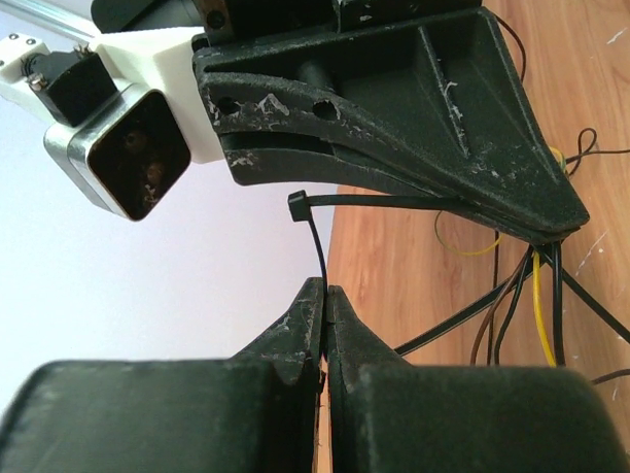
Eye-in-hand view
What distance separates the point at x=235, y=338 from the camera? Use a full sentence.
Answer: The estimated depth of the point at x=235, y=338 from the camera is 24.9 in.
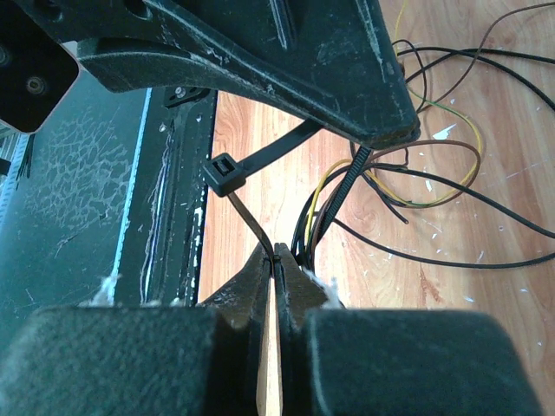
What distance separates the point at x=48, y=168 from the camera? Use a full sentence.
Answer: The estimated depth of the point at x=48, y=168 from the camera is 22.2 in.
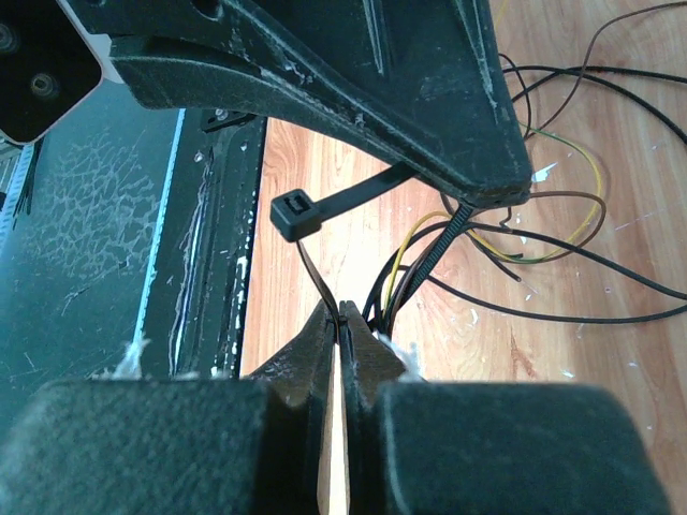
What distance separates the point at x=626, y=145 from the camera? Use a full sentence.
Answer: The estimated depth of the point at x=626, y=145 from the camera is 9.6 in.
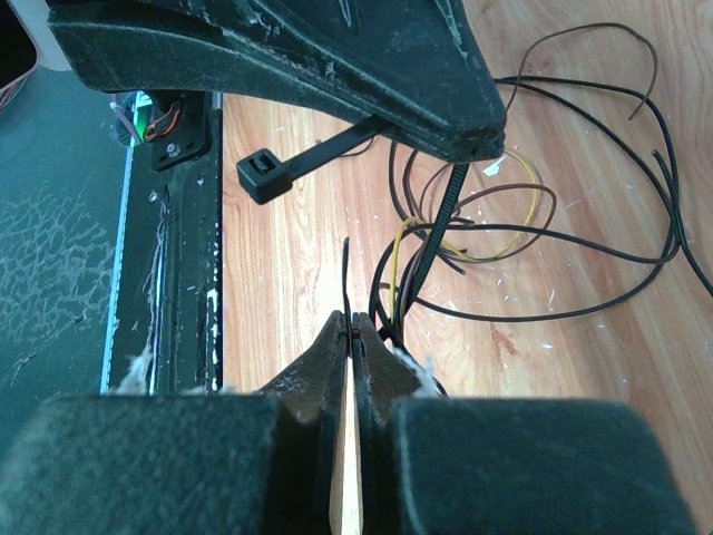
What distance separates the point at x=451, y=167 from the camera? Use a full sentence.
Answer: The estimated depth of the point at x=451, y=167 from the camera is 12.0 in.
